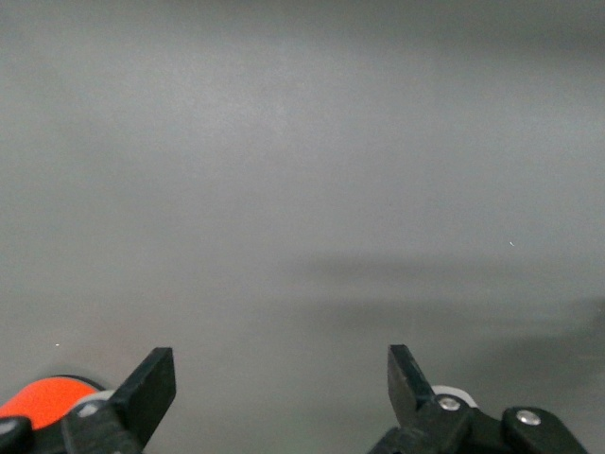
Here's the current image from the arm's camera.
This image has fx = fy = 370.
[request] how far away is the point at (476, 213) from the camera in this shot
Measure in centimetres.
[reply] 53.3 cm.
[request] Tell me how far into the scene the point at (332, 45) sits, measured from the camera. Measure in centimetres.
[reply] Estimated at 49.8 cm.
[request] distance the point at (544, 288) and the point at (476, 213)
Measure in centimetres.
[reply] roughly 16.0 cm
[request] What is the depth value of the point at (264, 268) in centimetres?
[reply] It's about 55.3 cm away.
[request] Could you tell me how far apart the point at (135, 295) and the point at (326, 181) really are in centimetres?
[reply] It comes to 34.1 cm.
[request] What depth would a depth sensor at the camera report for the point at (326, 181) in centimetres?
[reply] That's 52.9 cm.
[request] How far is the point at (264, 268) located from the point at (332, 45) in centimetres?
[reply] It comes to 32.9 cm.
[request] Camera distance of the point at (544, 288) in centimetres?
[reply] I'd estimate 55.1 cm.
